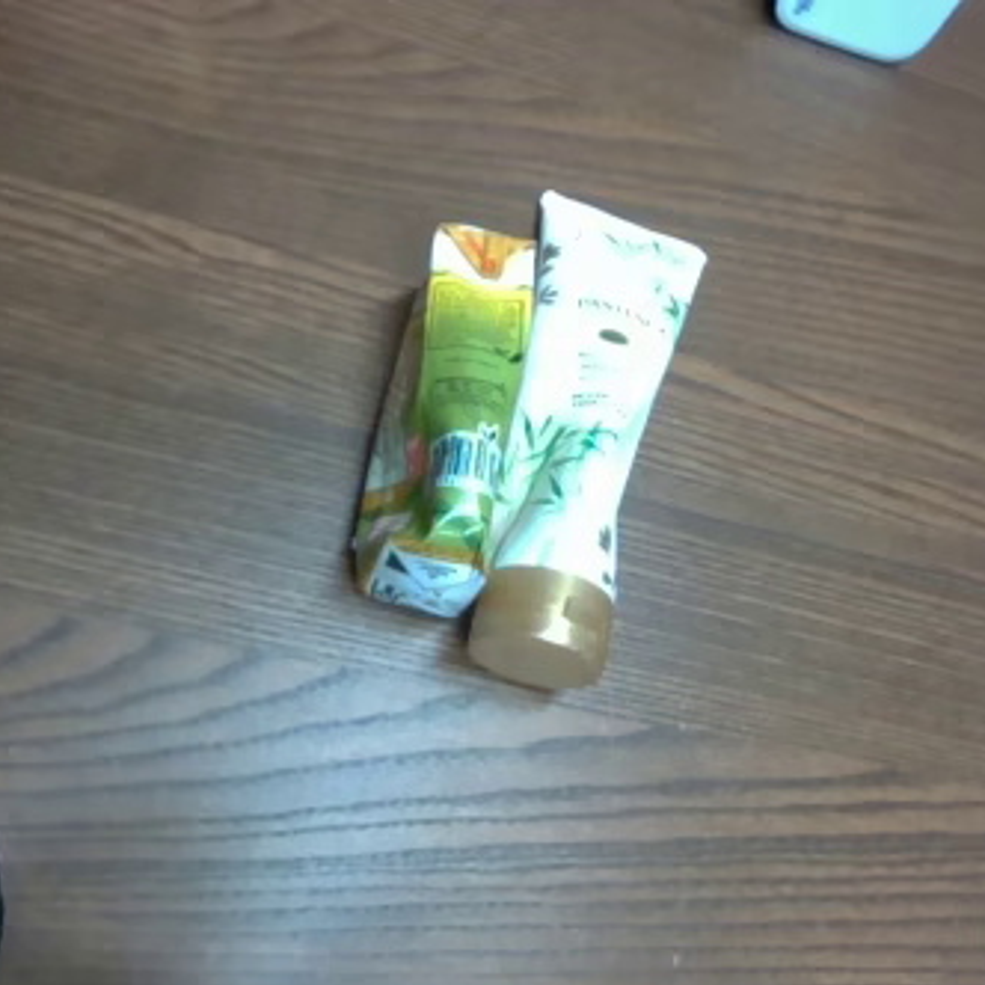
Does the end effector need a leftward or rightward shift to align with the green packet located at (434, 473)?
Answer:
left
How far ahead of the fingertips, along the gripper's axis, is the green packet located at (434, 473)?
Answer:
217 millimetres
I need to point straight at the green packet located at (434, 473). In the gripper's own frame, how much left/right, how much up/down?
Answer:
17 millimetres to the left, 46 millimetres down
